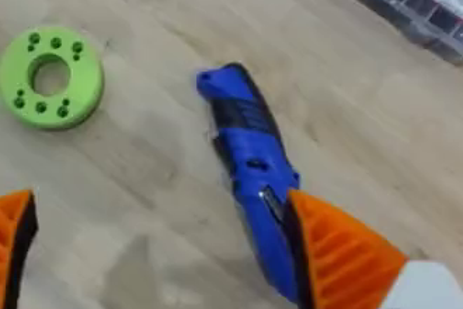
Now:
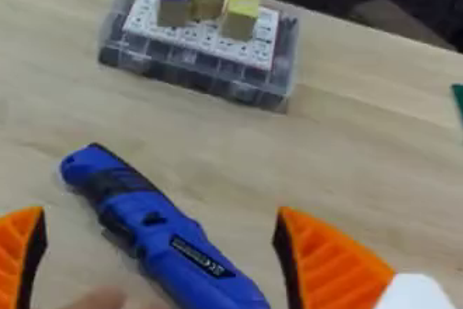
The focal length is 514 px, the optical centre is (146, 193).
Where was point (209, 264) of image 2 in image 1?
moved
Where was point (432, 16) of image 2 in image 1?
hidden
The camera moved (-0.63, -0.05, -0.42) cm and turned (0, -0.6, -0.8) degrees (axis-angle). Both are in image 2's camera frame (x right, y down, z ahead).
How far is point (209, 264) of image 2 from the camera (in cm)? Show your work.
In image 1: it moved, so can't triangulate
Depth by eye ~ 38.0 cm
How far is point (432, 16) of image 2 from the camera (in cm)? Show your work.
In image 1: hidden, so can't triangulate
Depth by eye ~ 187.5 cm
